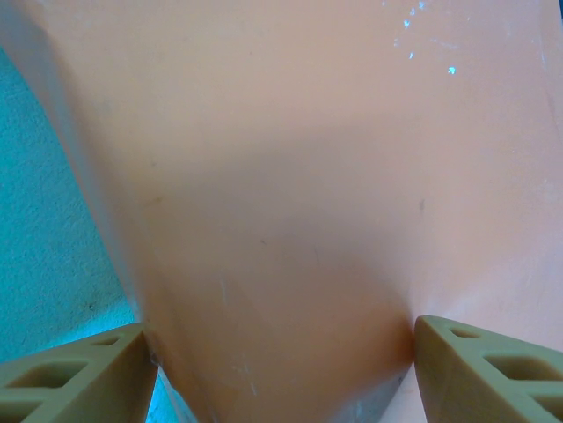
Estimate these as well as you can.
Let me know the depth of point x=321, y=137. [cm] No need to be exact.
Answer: 10 centimetres.
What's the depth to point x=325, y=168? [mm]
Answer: 101 millimetres.
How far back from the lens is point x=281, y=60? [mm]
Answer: 100 millimetres.
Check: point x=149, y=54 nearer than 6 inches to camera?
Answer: Yep.
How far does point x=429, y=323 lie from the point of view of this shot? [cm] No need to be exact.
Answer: 8 centimetres.
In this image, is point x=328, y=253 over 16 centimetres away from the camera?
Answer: Nope.
